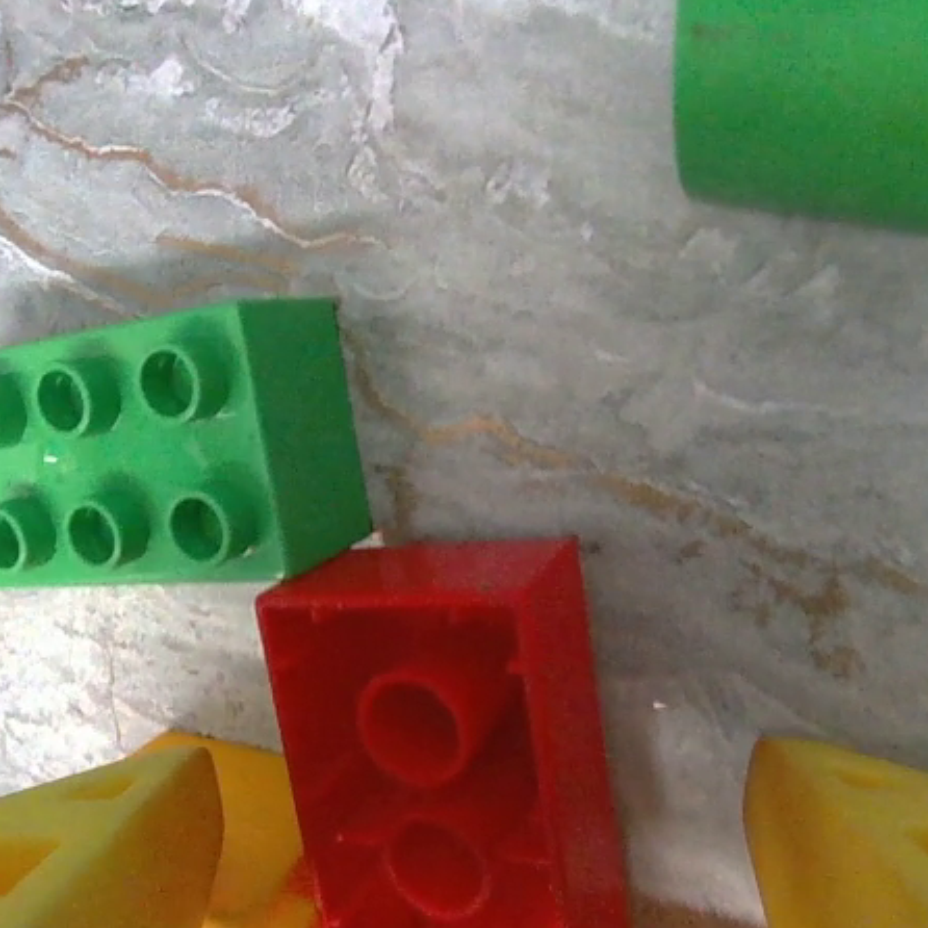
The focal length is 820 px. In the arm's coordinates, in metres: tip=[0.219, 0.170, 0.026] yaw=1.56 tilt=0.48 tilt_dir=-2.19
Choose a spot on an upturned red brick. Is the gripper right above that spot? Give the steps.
Upturned red brick: at (442, 766)
Going straight down, the gripper lands at: (484, 782)
Error right in the image ≈ -0.002 m
Error up in the image ≈ 0.005 m
Image right, in the arm's axes = (cos(yaw), sin(yaw)) = (cos(1.56), sin(1.56)) = (0.011, 1.000)
Image up, in the arm's axes = (-sin(yaw), cos(yaw)) = (-1.000, 0.011)
Move = error right × image right + error up × image up = -0.002 × (0.011, 1.000) + 0.005 × (-1.000, 0.011) = (-0.005, -0.002) m
Goal = tip + move = (0.219, 0.170) + (-0.005, -0.002) = (0.214, 0.168) m
Length of the move = √((-0.005)² + (-0.002)²) = 0.005 m
Lined up (within 0.02 m)? 0.005 < 0.02, so yes
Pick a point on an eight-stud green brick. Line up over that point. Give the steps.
Eight-stud green brick: at (119, 444)
Going straight down, the gripper lands at: (484, 782)
Error right in the image ≈ -0.043 m
Error up in the image ≈ 0.039 m
Image right, in the arm's axes = (cos(yaw), sin(yaw)) = (cos(1.56), sin(1.56)) = (0.011, 1.000)
Image up, in the arm's axes = (-sin(yaw), cos(yaw)) = (-1.000, 0.011)
Move = error right × image right + error up × image up = -0.043 × (0.011, 1.000) + 0.039 × (-1.000, 0.011) = (-0.039, -0.043) m
Goal = tip + move = (0.219, 0.170) + (-0.039, -0.043) = (0.180, 0.127) m
Length of the move = √((-0.039)² + (-0.043)²) = 0.058 m
Lined up to begin with (within 0.02 m)? 0.058 ≥ 0.02, so no
